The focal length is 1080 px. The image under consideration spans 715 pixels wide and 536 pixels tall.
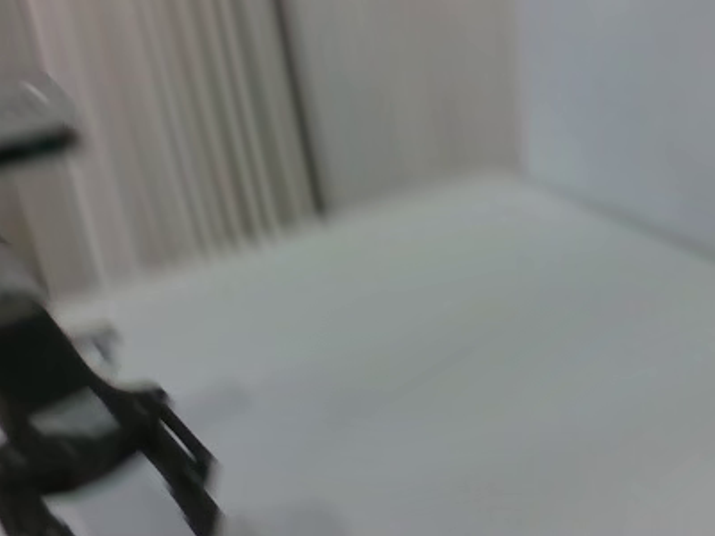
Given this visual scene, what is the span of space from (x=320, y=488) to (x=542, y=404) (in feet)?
0.43

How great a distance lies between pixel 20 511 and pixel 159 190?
1.53 m

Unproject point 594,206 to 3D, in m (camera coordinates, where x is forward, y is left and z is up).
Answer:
(0.837, -0.179, 0.047)

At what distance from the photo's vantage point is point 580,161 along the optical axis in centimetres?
86.6

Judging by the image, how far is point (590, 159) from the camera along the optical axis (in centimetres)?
85.1

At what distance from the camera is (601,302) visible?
2.271ft

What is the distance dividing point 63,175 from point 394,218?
1.22 m

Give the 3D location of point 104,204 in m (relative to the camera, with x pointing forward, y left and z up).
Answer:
(1.942, 0.459, 0.116)

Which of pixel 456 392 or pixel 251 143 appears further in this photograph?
pixel 251 143

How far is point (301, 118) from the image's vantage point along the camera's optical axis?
193.8 centimetres

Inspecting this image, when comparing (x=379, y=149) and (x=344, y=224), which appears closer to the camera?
(x=344, y=224)

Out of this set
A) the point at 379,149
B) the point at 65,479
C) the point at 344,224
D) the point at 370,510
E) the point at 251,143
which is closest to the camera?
the point at 65,479

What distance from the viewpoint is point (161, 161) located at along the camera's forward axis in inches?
75.76

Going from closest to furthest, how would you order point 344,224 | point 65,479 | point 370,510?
1. point 65,479
2. point 370,510
3. point 344,224

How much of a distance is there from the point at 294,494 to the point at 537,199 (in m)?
0.40

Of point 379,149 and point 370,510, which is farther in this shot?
point 379,149

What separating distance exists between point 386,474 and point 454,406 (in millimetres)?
69

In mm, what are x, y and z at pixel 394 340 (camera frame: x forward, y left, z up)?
(695, -23, -46)

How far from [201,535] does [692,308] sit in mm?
336

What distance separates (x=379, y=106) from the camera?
157.2cm

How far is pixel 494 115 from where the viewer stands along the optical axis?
1.23m

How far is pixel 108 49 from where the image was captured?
5.963 feet

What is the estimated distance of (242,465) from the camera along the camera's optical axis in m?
0.59
